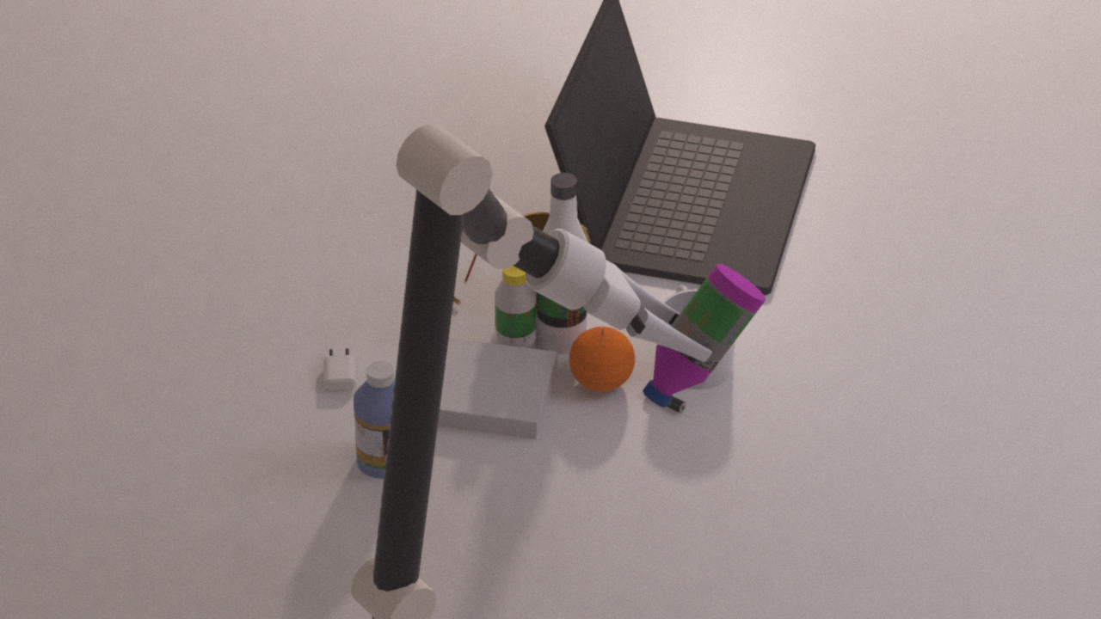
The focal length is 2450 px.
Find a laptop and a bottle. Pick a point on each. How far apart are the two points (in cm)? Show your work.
Laptop: pixel (669, 173), depth ≈ 315.8 cm
Bottle: pixel (373, 418), depth ≈ 266.3 cm
Offset in the image plane ≈ 45.4 cm
Depth offset = 315.8 − 266.3 = 49.5 cm
Total distance = √(offset in the image plane² + depth offset²) = √(45.4² + 49.5²) = 67.2 cm
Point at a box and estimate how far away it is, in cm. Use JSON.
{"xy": [496, 388], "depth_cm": 280.2}
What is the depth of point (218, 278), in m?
3.00
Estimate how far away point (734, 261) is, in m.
3.01
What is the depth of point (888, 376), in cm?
286.3
